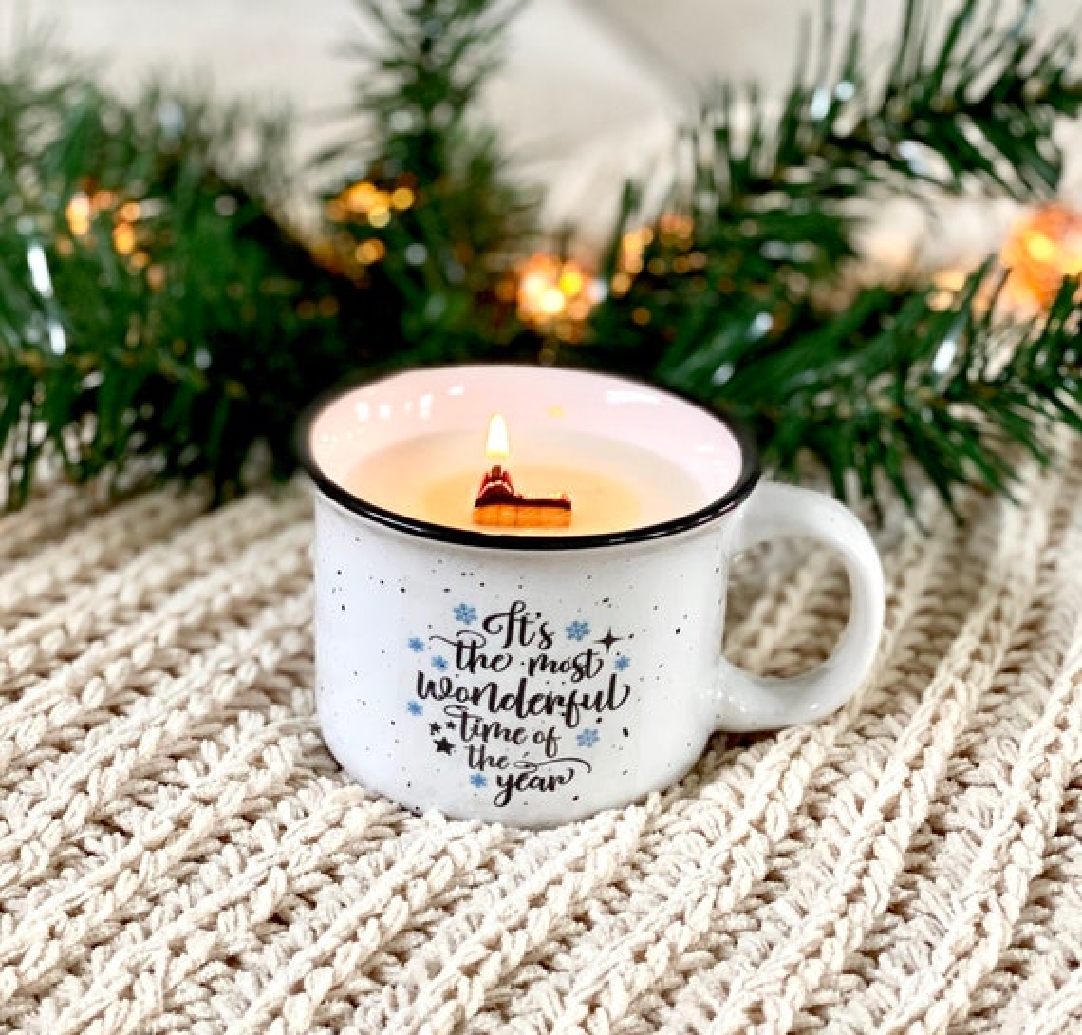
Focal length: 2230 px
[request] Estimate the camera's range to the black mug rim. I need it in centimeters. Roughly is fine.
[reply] 45 cm
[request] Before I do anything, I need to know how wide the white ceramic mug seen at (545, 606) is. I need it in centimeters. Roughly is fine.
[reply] 12 cm
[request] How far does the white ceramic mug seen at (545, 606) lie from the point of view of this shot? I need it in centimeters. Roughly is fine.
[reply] 46 cm
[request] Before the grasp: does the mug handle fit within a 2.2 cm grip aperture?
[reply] No
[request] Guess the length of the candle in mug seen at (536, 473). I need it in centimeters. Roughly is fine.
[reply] 8 cm
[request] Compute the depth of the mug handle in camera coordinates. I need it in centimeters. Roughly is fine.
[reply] 50 cm
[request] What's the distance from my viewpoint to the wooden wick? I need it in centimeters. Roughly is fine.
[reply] 48 cm
